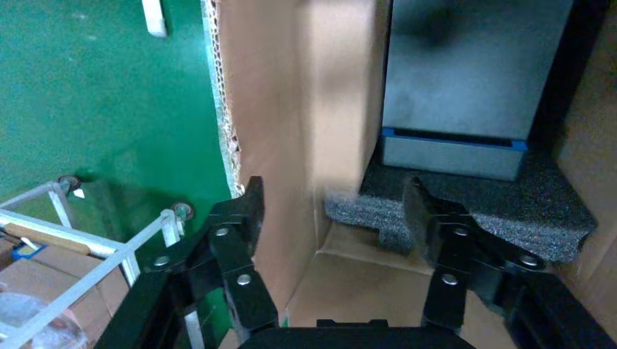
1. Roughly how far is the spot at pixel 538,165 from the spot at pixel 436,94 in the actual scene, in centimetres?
around 15 cm
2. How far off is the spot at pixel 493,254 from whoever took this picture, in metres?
around 0.11 m
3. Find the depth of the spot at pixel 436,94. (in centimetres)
around 35 cm
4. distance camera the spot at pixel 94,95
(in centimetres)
around 100 cm
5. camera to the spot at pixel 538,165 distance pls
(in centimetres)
around 37 cm
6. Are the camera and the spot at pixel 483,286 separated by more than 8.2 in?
no
